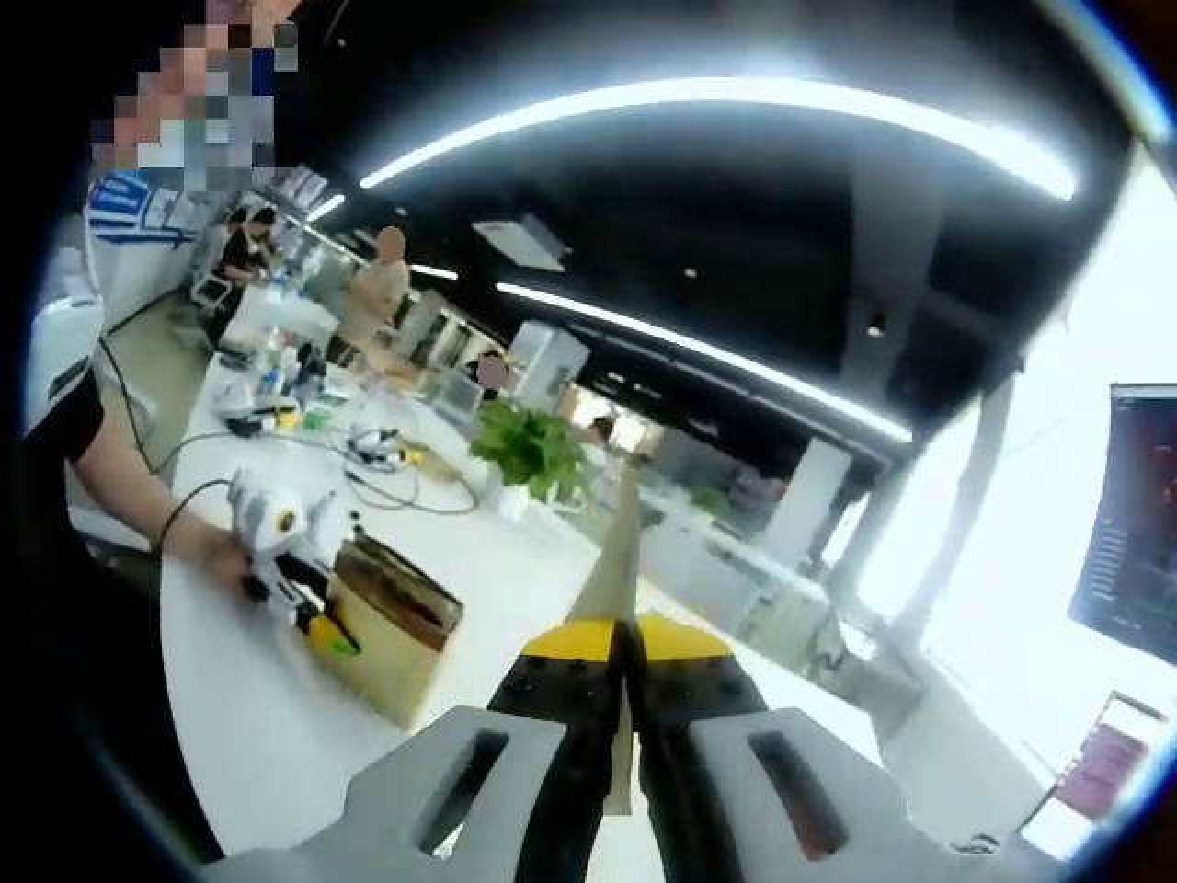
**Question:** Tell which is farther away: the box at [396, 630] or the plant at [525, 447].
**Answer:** the plant

